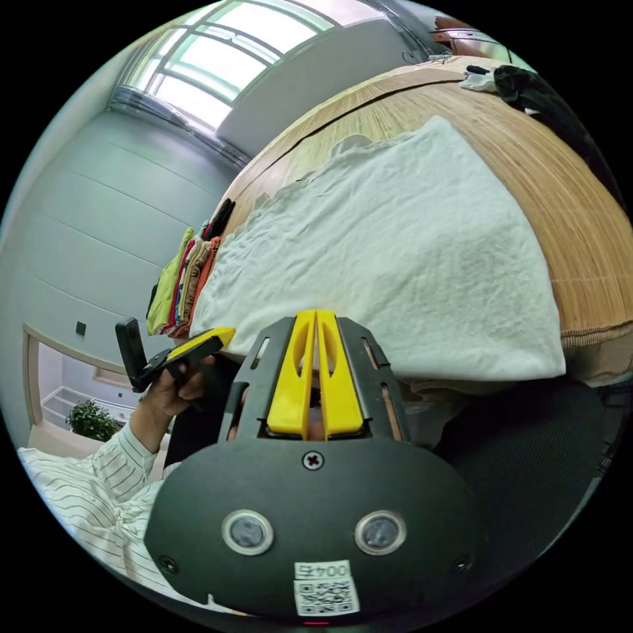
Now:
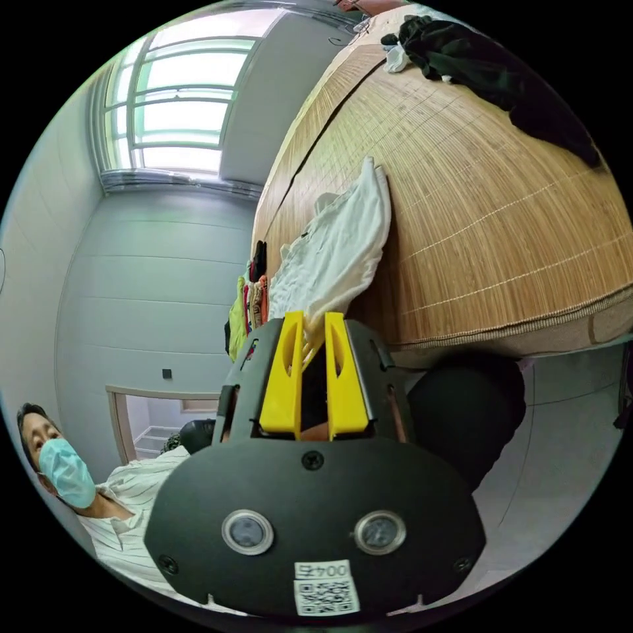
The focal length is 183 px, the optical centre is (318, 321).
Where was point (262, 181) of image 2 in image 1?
[254, 153]
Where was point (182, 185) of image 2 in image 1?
[176, 127]
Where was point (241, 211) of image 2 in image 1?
[219, 176]
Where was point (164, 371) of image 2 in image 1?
[79, 325]
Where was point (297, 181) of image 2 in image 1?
[305, 142]
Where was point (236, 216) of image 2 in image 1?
[211, 178]
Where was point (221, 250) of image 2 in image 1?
[182, 207]
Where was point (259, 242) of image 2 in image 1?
[227, 201]
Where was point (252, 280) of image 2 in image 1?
[203, 238]
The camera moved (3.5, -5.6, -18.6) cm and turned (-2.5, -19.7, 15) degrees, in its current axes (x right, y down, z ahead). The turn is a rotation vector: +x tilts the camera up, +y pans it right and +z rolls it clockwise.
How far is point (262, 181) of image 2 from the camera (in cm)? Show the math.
Same point in image 1: (254, 153)
Lens distortion: too large to triangulate
Depth by eye ≈ 203.6 cm
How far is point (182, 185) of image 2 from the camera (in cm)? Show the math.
Same point in image 1: (176, 127)
Lens distortion: too large to triangulate
Depth by eye ≈ 171.7 cm
